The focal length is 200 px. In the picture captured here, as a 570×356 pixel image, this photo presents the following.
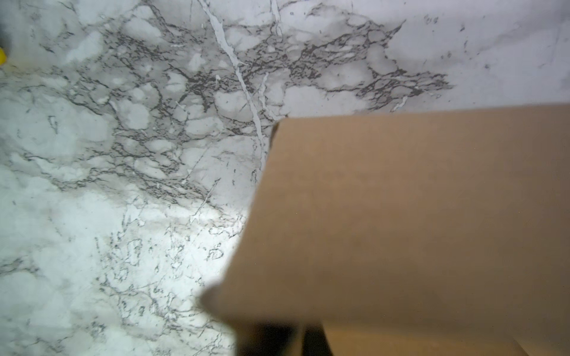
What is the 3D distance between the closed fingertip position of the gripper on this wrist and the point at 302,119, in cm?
11.9

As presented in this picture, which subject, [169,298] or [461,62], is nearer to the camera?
[461,62]

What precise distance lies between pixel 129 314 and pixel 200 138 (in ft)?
0.551

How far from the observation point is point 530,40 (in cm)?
14.2

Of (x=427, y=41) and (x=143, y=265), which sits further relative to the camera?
(x=143, y=265)

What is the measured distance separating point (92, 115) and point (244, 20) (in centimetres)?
15.7

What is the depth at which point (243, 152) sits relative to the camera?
0.166 metres

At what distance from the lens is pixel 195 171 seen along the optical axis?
0.171 meters

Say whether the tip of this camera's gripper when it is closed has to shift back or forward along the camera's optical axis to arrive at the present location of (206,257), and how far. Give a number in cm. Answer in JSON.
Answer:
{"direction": "forward", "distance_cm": 8.1}

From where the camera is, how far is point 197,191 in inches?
6.78

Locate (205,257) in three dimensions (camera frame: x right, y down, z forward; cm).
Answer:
(-7.7, 6.1, 17.5)

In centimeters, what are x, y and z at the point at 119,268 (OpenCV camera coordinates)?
(-16.1, 7.3, 18.4)

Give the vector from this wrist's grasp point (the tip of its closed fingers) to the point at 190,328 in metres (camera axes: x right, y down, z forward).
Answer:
(-0.093, 0.072, 0.086)

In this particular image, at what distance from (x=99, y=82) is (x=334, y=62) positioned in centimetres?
20.5

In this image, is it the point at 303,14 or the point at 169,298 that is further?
the point at 169,298

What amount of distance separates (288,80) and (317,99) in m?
0.028

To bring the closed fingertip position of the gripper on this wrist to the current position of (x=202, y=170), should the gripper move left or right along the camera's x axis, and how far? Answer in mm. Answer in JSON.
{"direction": "left", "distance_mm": 77}

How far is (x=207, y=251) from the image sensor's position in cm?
17.4

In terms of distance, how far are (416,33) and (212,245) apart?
0.743 feet

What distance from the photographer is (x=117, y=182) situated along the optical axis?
17.9 centimetres

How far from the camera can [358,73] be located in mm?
154

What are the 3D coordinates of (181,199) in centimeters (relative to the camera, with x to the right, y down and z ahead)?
(-9.8, 1.3, 17.4)

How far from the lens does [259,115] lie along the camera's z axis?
16.4 centimetres

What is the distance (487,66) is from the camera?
0.146m

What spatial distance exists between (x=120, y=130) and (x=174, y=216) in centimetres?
8.6
